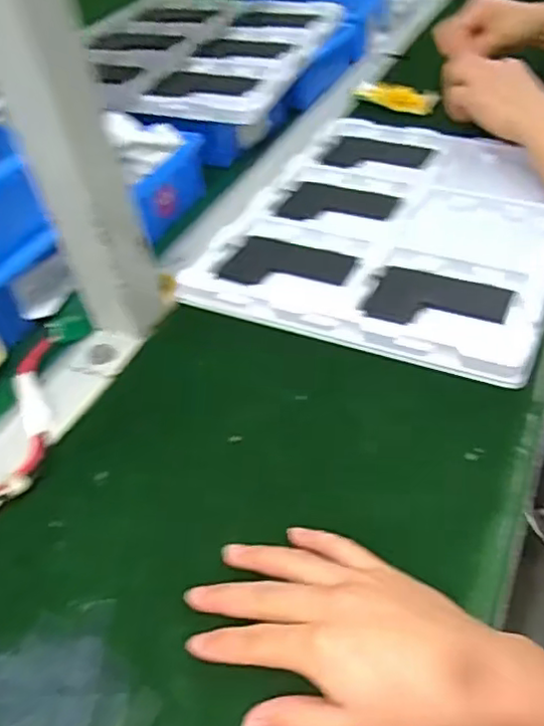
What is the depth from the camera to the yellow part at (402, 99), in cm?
75.8
